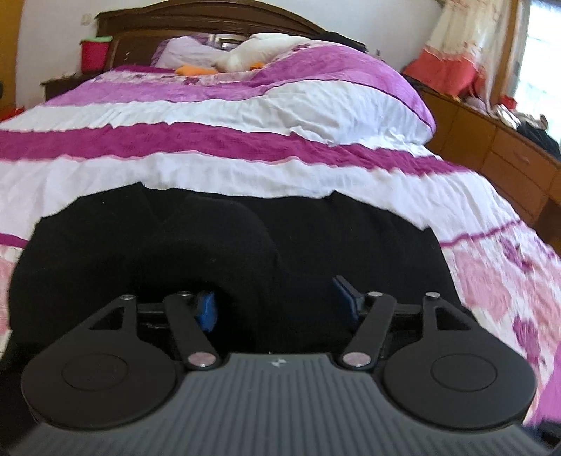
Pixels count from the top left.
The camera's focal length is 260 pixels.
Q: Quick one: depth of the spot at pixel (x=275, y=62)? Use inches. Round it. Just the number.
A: 39
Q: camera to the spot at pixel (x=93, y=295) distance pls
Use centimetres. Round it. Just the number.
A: 16
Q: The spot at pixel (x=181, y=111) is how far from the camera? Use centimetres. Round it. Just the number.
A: 58
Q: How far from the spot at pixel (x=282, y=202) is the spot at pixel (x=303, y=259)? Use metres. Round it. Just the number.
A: 0.09
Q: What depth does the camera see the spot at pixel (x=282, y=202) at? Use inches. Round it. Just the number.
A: 12
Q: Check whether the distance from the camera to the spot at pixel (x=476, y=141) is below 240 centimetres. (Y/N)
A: Y
